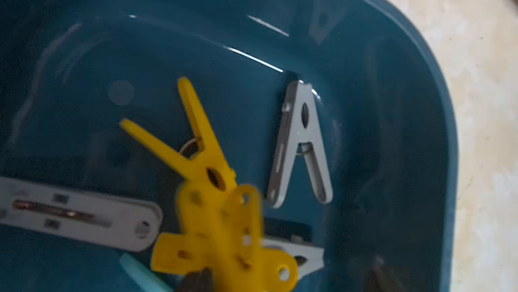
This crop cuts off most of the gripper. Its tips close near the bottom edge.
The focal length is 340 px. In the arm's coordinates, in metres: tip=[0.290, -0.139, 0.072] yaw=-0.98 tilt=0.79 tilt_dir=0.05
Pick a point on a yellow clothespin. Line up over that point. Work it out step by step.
Yellow clothespin: pixel (265, 273)
Where the gripper would land: (251, 266)
Offset right in the picture: about 0.006 m
Offset up in the picture: about -0.003 m
Picture right, in the arm's axes = (cos(yaw), sin(yaw)) = (cos(-0.98), sin(-0.98)) = (0.557, -0.830)
Picture up, in the arm's axes = (-sin(yaw), cos(yaw)) = (0.830, 0.557)
Move = offset right * picture right + offset up * picture up = 0.006 * (0.557, -0.830) + (-0.003) * (0.830, 0.557) = (0.001, -0.007) m
Target = tip + move = (0.290, -0.139) + (0.001, -0.007) = (0.291, -0.146) m
Length of the move = sqrt(0.001^2 + (-0.007)^2) = 0.007 m
Lined up to begin with (within 0.02 m)? 0.007 < 0.02, so yes
